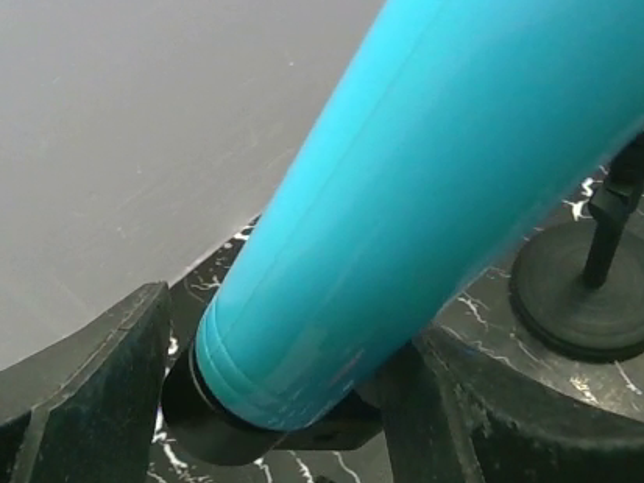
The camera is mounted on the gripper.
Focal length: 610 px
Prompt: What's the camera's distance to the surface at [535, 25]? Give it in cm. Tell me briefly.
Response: 6.3 cm.

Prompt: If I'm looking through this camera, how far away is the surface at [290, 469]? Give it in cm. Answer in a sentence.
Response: The camera is 45.7 cm from the surface at [290, 469].

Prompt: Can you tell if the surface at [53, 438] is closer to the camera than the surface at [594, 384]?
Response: yes

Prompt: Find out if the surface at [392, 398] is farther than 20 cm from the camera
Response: no

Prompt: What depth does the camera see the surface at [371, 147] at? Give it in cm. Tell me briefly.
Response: Somewhere near 7.8 cm.

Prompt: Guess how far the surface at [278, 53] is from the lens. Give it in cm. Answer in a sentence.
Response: It's about 48.9 cm away.

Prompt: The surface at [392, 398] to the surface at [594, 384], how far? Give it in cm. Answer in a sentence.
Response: I'd say 38.7 cm.

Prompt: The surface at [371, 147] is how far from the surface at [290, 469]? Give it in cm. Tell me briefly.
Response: Close to 42.1 cm.

